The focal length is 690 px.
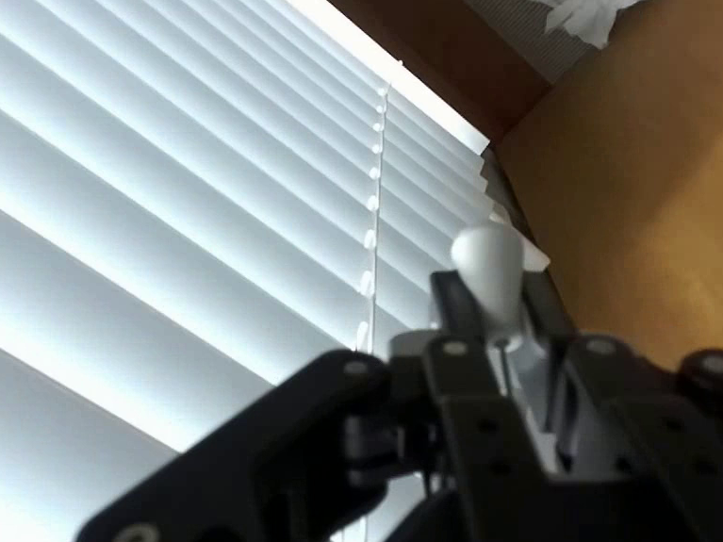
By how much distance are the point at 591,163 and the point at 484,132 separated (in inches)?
11.30

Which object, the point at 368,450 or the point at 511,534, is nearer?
the point at 511,534

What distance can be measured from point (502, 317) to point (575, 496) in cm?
6.3

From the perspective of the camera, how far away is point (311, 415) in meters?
0.11

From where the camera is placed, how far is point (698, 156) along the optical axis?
2.409 ft

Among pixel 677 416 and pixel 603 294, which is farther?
pixel 603 294

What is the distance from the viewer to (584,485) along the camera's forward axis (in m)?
0.10

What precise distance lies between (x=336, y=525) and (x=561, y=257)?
76.3cm

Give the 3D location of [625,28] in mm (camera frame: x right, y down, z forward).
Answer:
(391, -360, 1018)

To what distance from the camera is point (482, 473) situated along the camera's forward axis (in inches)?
3.49

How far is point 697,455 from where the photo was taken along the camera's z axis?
9.2 centimetres

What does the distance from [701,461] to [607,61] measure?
1025 millimetres

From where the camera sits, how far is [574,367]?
123mm

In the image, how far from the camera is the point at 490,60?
1.09m

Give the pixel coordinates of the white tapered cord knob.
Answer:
(488, 256)

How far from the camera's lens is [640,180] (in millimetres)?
791

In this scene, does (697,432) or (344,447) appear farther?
(344,447)

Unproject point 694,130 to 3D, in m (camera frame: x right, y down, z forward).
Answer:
(0.369, -0.156, 0.766)
